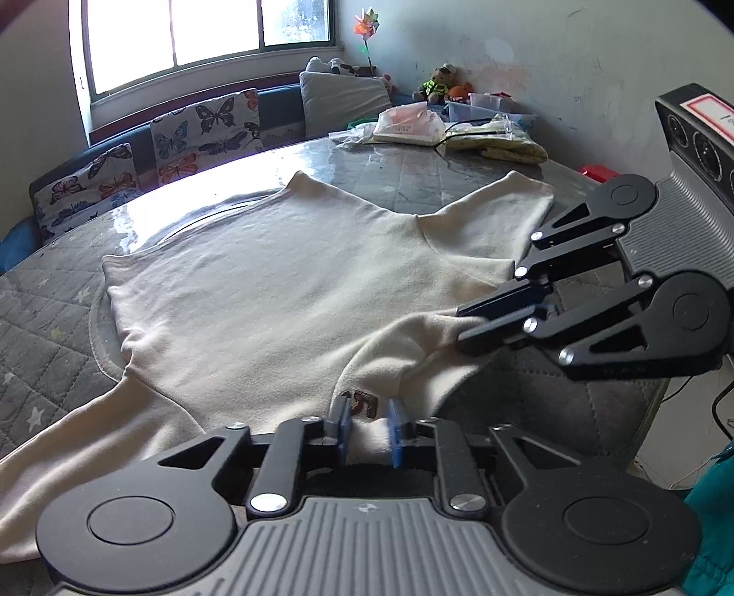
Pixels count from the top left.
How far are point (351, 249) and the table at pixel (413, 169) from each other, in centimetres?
~26.9 centimetres.
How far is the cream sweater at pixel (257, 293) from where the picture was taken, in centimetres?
~24.7 centimetres.
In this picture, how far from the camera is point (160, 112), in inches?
~59.8 inches.
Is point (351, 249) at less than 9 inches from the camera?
Nope.
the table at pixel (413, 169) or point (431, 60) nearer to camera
The table at pixel (413, 169).
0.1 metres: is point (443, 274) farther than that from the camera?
Yep.
